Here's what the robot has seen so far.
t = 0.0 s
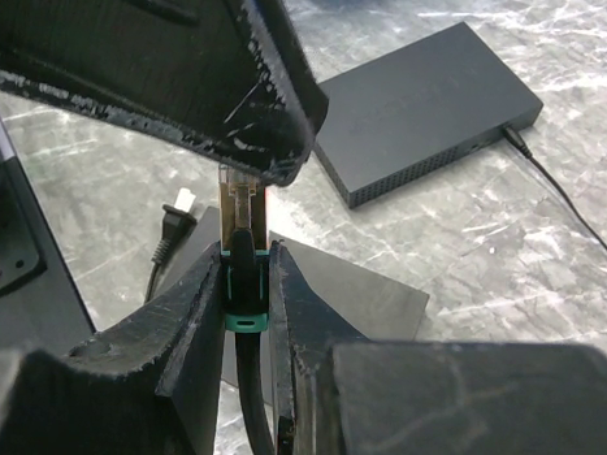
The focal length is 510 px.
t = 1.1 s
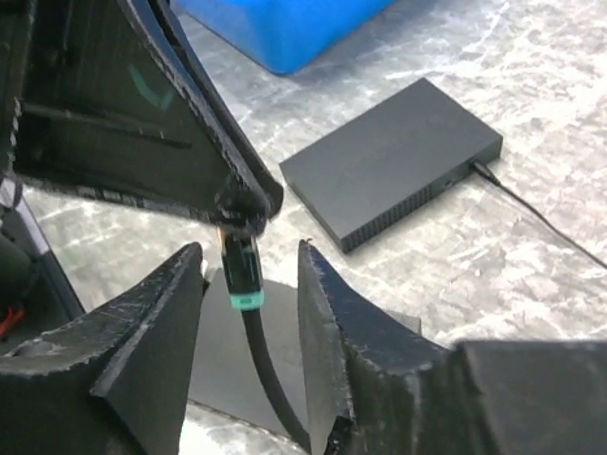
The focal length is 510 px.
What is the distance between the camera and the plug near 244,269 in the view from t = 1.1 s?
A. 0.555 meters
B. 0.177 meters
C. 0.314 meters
B.
